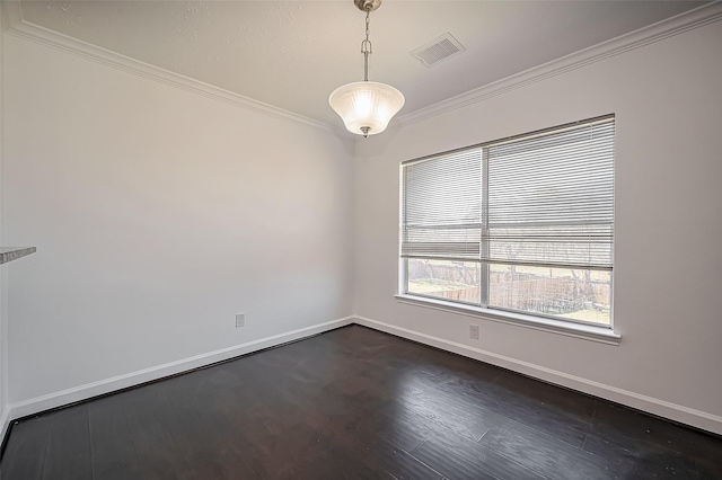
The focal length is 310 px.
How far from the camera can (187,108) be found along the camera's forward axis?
2.83 metres

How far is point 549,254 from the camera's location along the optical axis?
268 cm

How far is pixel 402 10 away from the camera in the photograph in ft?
6.39

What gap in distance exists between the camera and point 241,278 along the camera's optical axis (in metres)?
3.22

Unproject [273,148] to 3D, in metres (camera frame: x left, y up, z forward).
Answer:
(0.99, 1.04, 3.46)

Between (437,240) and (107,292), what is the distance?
10.2ft

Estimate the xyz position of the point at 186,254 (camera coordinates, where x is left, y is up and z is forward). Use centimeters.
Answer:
(162, -13, 285)

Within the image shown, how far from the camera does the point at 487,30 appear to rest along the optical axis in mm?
2141

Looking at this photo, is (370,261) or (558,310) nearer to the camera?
(558,310)

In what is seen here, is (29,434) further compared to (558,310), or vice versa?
(558,310)

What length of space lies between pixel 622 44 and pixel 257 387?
388cm

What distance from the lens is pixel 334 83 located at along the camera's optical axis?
287cm

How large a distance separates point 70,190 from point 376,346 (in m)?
3.06

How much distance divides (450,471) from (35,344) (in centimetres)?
286

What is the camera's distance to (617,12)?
1.99 meters

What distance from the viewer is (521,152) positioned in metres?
2.84

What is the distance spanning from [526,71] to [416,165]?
1.40m

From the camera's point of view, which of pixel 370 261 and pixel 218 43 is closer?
pixel 218 43

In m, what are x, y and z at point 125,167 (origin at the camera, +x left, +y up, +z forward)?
(1.92, 0.59, 2.50)

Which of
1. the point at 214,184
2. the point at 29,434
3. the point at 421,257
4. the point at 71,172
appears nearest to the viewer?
the point at 29,434

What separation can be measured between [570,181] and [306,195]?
2.72m

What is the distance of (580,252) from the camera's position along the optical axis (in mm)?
2529

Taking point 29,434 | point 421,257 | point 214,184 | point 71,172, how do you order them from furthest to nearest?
point 421,257, point 214,184, point 71,172, point 29,434
